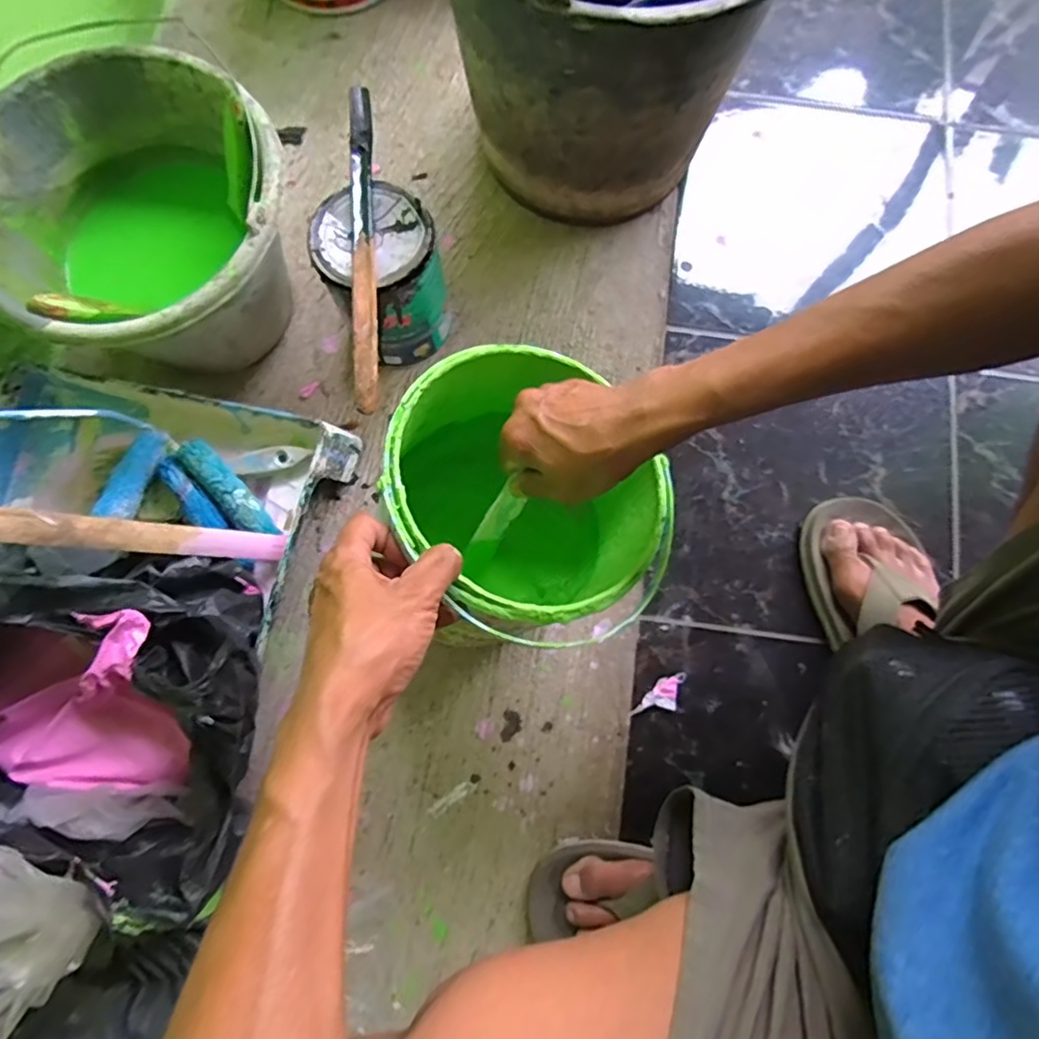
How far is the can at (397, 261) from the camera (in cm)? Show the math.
Edge pixels: (339, 190), (440, 348)
Physical span across the view ≈ 17.6 cm
Span in the image = sqrt((440 - 339)^2 + (348 - 190)^2) = 188 px
Focal length ≈ 600 px
Depth = focal length * physical span / span in the image = 600 * 17.6 / 188 = 56.2 cm
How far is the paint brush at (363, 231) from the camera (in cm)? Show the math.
Edge pixels: (363, 86), (365, 414)
Physical span across the view ≈ 26.9 cm
Span in the image = sqrt((365 - 363)^2 + (414 - 86)^2) = 328 px
Depth = focal length * physical span / span in the image = 600 * 26.9 / 328 = 49.2 cm
